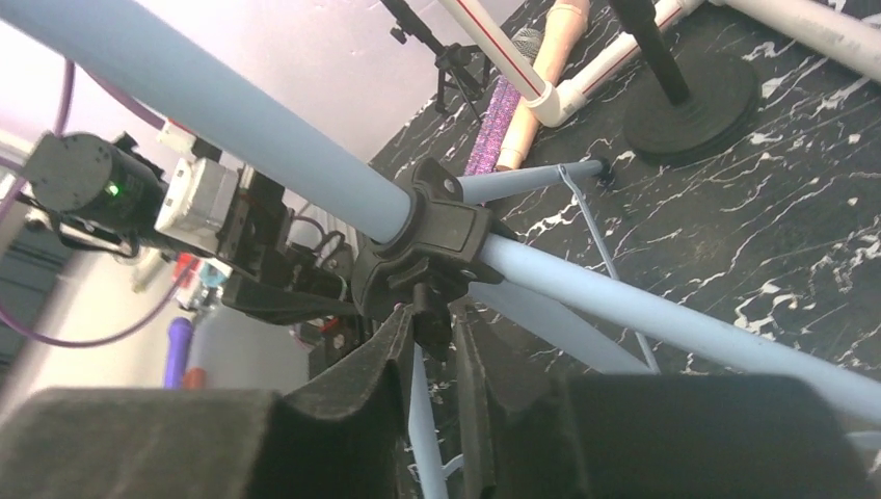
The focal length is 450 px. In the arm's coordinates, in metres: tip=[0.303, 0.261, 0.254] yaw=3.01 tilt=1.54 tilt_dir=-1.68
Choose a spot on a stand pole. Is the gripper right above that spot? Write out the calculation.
Stand pole: pixel (555, 278)
Spot straight below the gripper: (435, 311)
Offset right in the image ≈ 0.038 m
Offset up in the image ≈ 0.003 m
Image right, in the arm's axes = (cos(yaw), sin(yaw)) = (cos(3.01), sin(3.01)) = (-0.991, 0.131)
Image up, in the arm's axes = (-sin(yaw), cos(yaw)) = (-0.131, -0.991)
Move = offset right * image right + offset up * image up = 0.038 * (-0.991, 0.131) + 0.003 * (-0.131, -0.991) = (-0.038, 0.002) m
Target = tip + move = (0.303, 0.261) + (-0.038, 0.002) = (0.265, 0.263) m
Length of the move = sqrt((-0.038)^2 + 0.002^2) = 0.038 m
Lined up (within 0.02 m)? 0.038 >= 0.02, so no
